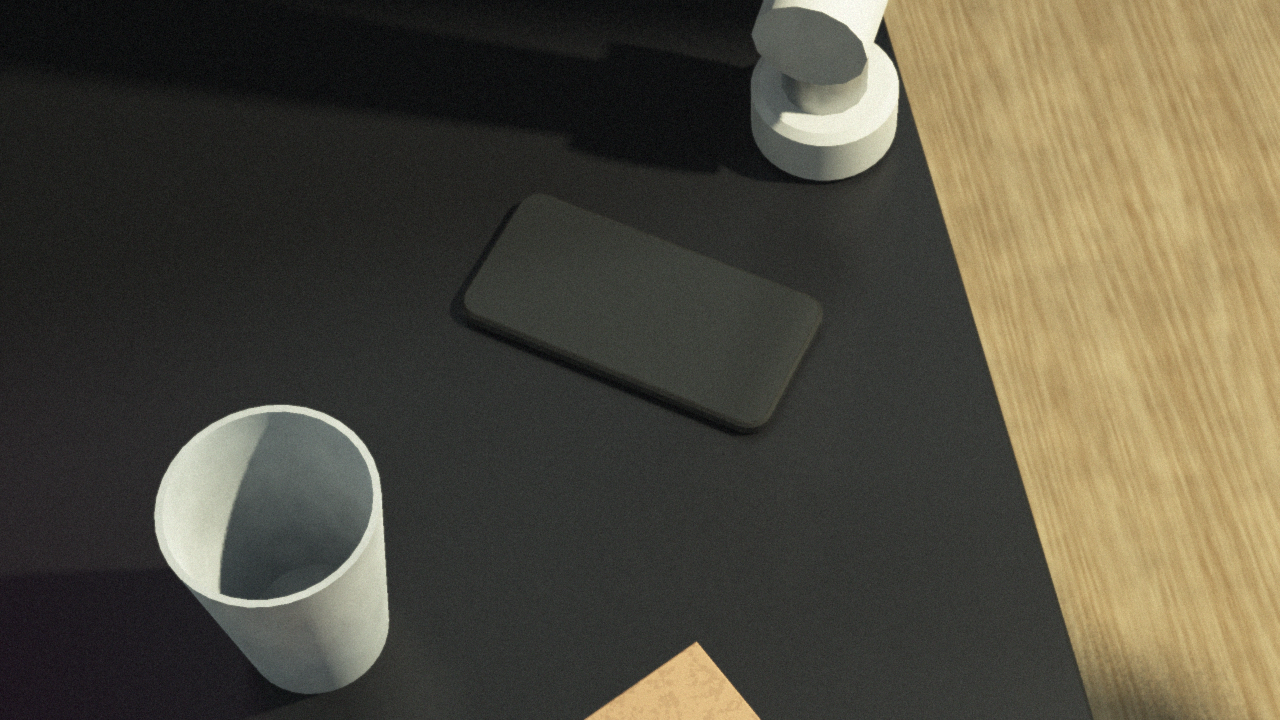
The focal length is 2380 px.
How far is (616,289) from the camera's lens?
1.073 meters

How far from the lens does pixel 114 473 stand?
104.7cm

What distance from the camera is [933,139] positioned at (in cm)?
200.9

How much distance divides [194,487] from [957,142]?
1.182 meters

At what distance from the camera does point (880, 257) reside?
3.559 ft

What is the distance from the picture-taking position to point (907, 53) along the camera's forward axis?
205.7cm

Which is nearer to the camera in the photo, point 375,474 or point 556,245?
point 375,474

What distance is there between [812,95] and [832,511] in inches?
7.54

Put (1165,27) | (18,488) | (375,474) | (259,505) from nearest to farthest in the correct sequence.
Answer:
1. (375,474)
2. (259,505)
3. (18,488)
4. (1165,27)

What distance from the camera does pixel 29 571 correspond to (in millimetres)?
1024

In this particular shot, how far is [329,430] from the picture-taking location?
3.046ft

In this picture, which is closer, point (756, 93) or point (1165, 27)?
point (756, 93)

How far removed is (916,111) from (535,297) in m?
1.009

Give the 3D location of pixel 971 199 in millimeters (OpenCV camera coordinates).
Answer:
(275, -133, 1975)

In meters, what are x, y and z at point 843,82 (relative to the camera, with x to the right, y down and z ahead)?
(0.089, -0.121, 1.044)

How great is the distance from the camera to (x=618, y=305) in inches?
42.09

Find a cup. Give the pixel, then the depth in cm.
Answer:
[282,538], 99.5 cm

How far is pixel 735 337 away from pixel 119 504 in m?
0.279
